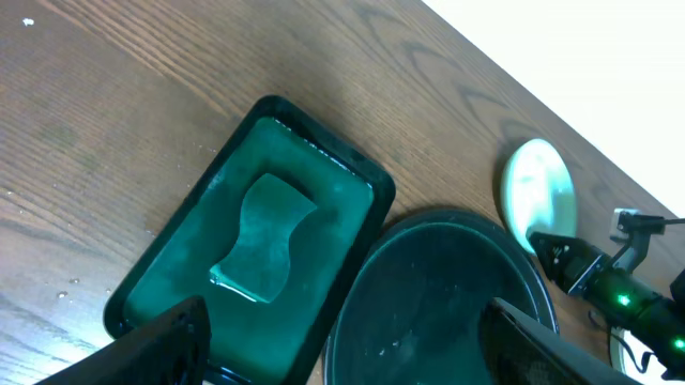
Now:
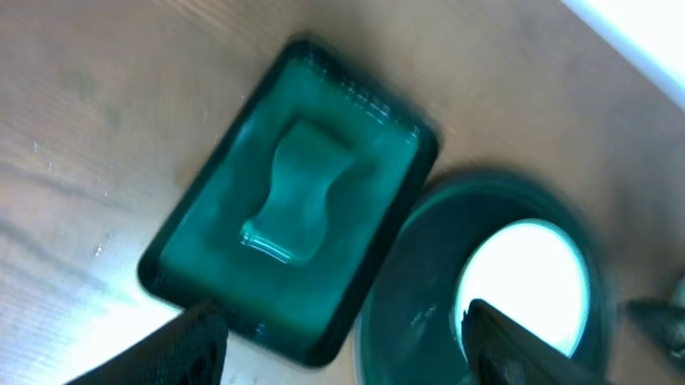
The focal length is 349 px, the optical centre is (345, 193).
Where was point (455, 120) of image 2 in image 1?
[406, 172]
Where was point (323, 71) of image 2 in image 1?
[288, 129]
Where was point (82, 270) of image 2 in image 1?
[43, 317]
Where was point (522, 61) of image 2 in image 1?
[462, 122]
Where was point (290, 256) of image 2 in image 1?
[255, 298]
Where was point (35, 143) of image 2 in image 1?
[8, 191]
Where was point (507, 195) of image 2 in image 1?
[456, 238]
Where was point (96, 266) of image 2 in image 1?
[58, 313]
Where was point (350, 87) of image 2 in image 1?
[312, 143]
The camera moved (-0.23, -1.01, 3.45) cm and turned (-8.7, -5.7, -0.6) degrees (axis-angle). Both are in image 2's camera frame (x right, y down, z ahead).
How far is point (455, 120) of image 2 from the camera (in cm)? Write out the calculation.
Same point in image 1: (406, 172)
Lens distortion: small
Without the rotation = (406, 172) rotated by (8.7, 5.7, 0.6) degrees = (445, 118)
Shift in x = 445 - 455 = -10 px
Pixels from centre = 445 - 345 = 100 px
Depth = (focal length · move right - pixels from centre · move ahead) / shift = (349 · (-0.23) - 100 · 3.45) / (-10) = (-80.27 - 345) / (-10) = -425.27 / (-10) = 42.5 cm
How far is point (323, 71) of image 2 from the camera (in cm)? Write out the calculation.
Same point in image 1: (288, 129)
Lens distortion: small
Without the rotation = (288, 129) rotated by (8.7, 5.7, 0.6) degrees = (323, 73)
Shift in y = 73 - 71 = 2 px, too small to triangulate
Depth ≈ 36.1 cm
